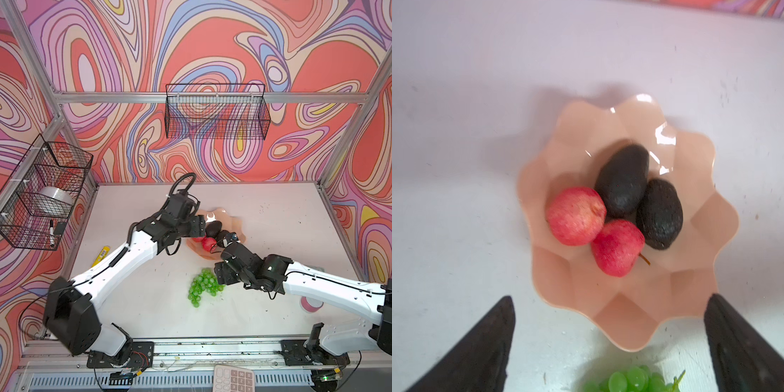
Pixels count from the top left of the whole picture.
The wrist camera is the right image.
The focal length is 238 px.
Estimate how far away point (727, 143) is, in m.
0.400
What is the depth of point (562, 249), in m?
0.257
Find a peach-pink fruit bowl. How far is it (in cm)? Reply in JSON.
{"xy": [690, 286], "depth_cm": 26.9}
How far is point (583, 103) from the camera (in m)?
0.270
